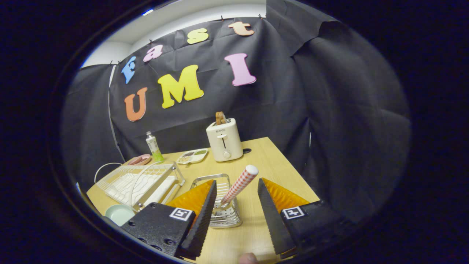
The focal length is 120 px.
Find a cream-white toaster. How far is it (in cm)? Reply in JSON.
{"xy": [222, 133], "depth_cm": 42.6}
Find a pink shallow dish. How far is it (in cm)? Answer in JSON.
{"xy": [144, 160], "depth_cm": 56.4}
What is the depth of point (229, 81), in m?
0.66
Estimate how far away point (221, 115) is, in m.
0.51
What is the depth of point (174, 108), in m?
0.70
